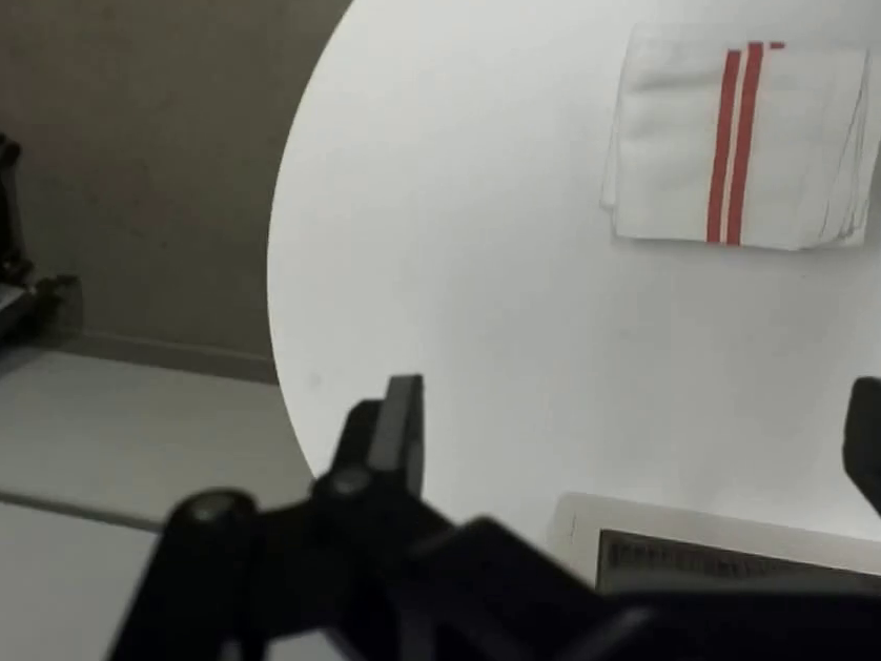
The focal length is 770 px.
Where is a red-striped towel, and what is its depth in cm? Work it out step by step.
Pixel: (750, 121)
Edges: (613, 130), (876, 155)
Apparent span = sqrt((876 - 613)^2 + (155 - 130)^2) = 264 px
Real span ≈ 18.9 cm
Distance from the camera = focal length * real span / apparent span = 770 * 18.9 / 264 = 55.1 cm
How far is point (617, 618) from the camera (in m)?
0.084
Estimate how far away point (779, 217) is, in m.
0.584
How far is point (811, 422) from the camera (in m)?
0.683
